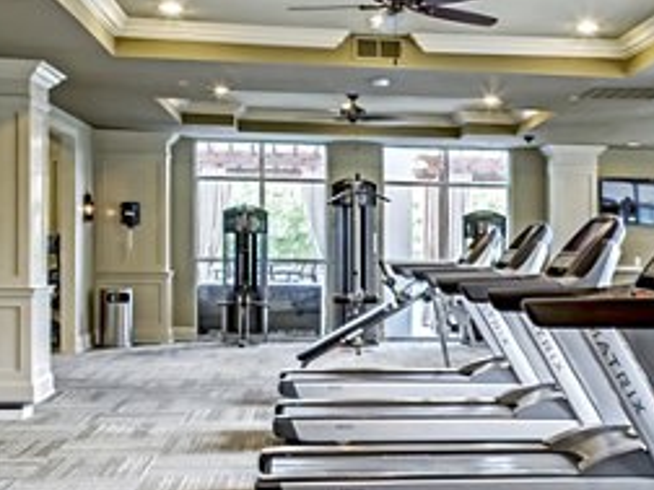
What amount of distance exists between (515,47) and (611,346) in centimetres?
491

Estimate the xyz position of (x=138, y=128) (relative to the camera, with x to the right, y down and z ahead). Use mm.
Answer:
(-2109, -1316, 12982)

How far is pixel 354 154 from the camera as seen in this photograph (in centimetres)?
1449

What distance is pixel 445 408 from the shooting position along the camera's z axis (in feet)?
20.2

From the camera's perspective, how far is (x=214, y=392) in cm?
873

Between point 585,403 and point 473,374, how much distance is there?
6.78 ft

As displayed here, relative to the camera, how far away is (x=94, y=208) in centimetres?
1343

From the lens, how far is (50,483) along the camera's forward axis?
5.39 m

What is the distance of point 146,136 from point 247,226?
1579 millimetres

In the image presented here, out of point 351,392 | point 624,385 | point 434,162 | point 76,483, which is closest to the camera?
point 624,385

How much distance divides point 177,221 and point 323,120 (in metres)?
2.38

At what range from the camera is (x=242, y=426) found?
23.0 feet

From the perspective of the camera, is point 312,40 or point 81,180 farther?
point 81,180

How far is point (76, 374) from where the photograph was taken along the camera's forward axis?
10.0m

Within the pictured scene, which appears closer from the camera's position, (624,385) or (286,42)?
(624,385)

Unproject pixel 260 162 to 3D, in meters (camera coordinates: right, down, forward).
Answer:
(-0.83, -1.06, 14.44)

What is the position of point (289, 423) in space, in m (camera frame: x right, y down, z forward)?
(-0.20, 0.95, 5.88)

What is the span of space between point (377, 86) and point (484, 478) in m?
5.47

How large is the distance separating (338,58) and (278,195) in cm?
630

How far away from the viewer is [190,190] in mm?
14354

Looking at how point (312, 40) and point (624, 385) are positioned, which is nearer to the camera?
point (624, 385)

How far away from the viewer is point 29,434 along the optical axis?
6.80 m

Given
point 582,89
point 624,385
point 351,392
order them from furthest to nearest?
point 582,89
point 351,392
point 624,385
